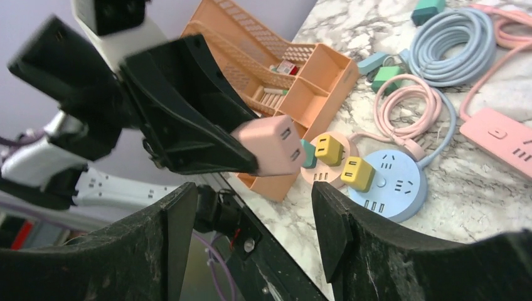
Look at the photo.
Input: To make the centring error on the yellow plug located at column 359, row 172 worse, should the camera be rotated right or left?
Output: left
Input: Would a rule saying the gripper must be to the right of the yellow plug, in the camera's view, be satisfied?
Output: no
